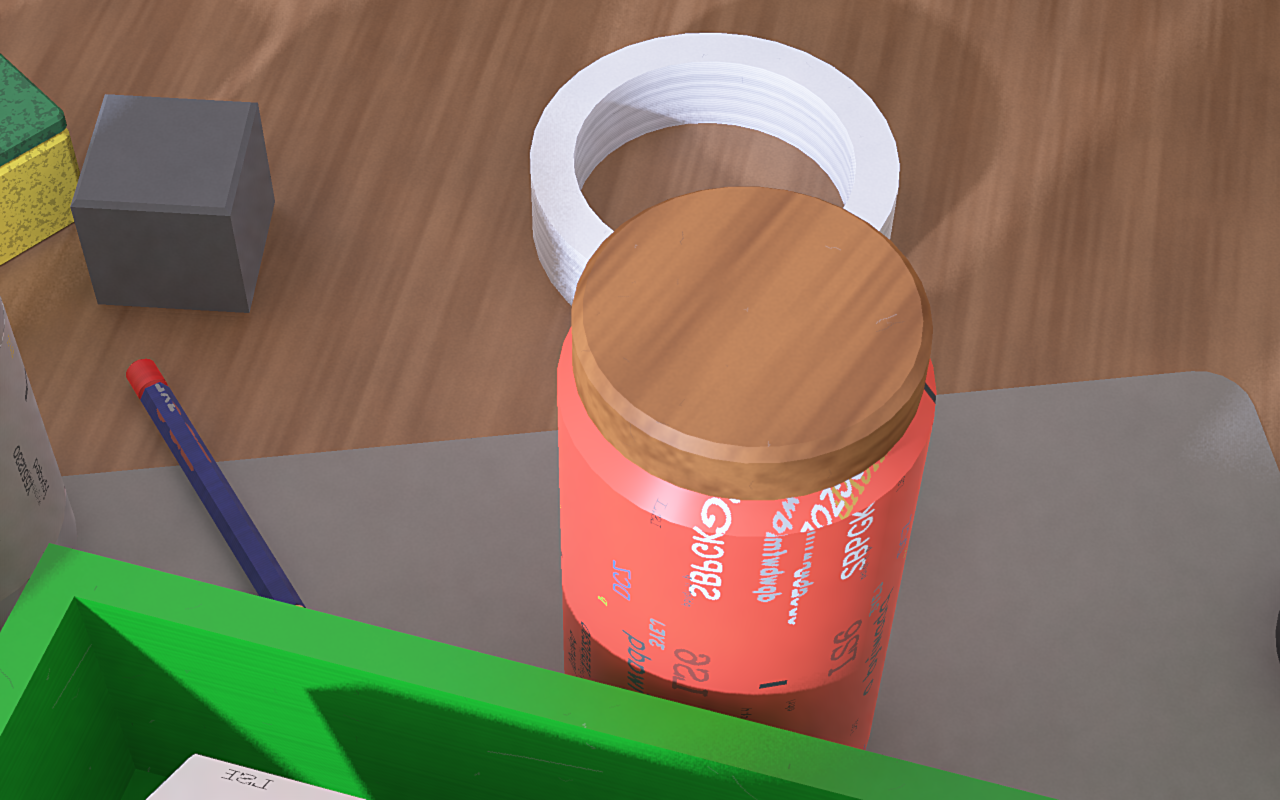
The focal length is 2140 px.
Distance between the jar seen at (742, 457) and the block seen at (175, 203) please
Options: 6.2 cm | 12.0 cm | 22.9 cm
22.9 cm
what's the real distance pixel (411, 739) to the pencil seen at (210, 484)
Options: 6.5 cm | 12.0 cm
12.0 cm
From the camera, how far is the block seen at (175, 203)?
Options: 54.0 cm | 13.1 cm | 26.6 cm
54.0 cm
